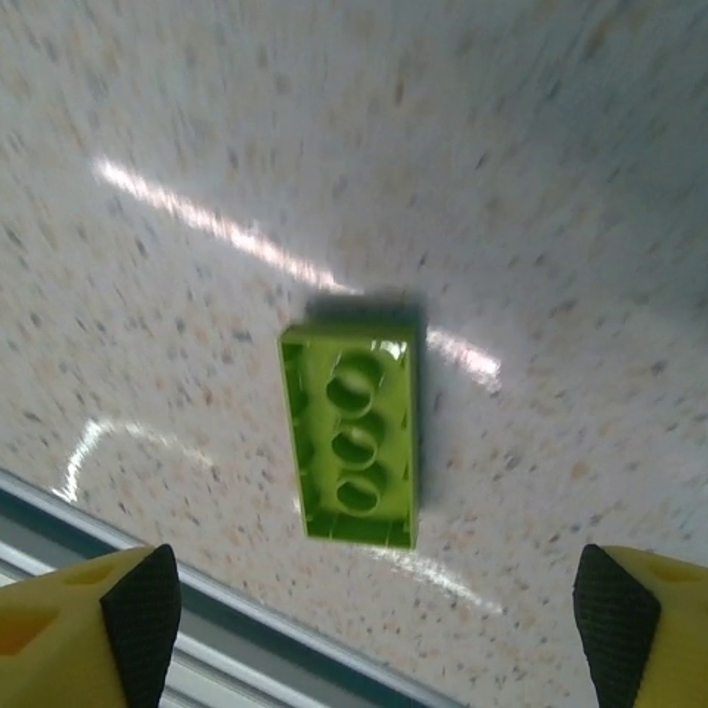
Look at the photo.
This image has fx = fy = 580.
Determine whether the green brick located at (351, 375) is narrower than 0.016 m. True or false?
False.
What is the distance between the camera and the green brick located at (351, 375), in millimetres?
Roughly 138 mm.
